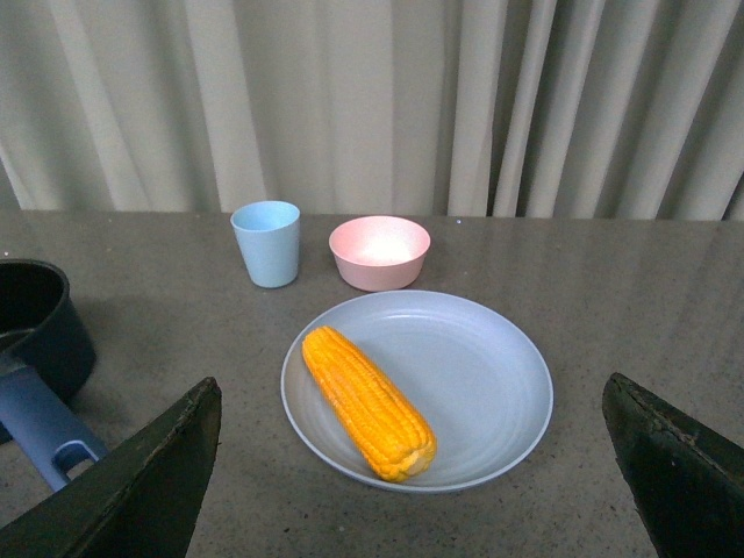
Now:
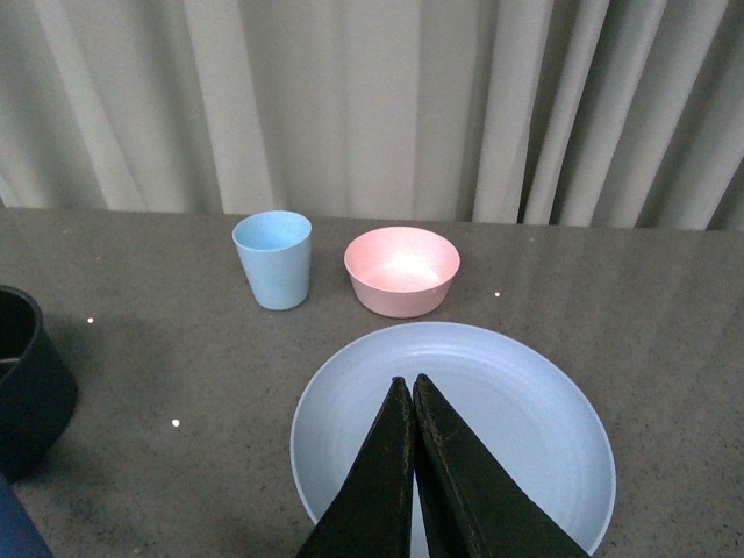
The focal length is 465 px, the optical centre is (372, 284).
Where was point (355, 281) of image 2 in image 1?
[338, 260]
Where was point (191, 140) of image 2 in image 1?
[192, 145]
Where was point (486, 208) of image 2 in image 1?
[458, 203]
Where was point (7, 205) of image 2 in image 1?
[23, 207]
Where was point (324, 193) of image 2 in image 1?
[313, 192]
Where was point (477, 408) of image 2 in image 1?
[442, 359]
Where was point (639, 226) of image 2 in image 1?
[596, 216]
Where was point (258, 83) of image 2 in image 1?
[252, 92]
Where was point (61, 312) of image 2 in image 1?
[77, 293]
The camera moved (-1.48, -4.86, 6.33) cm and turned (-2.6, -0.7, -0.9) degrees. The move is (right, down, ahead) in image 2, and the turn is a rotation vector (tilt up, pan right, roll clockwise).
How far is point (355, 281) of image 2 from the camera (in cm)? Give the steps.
In image 1: (338, 260)
Lens distortion: small
Corrected for the turn = (338, 260) rotated by (2.6, 0.7, 0.9) degrees = (344, 238)
Disparity in y = 238 − 281 = -43 px
Pixels from centre = 238 − 284 = -46 px
Depth = (focal length × move down − pixels from centre × move ahead) / disparity = (465 × (-4.86) − (-46) × 6.33) / (-43) = (-2259.9 − (-291.18)) / (-43) = -1968.72 / (-43) = 45.8 cm
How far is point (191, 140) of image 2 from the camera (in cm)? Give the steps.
In image 1: (192, 145)
Lens distortion: small
Corrected for the turn = (192, 145) rotated by (2.6, 0.7, 0.9) degrees = (198, 120)
Disparity in y = 120 − 140 = -20 px
Pixels from centre = 120 − 284 = -164 px
Depth = (focal length × move down − pixels from centre × move ahead) / disparity = (465 × (-4.86) − (-164) × 6.33) / (-20) = (-2259.9 − (-1038.12)) / (-20) = -1221.78 / (-20) = 61.1 cm
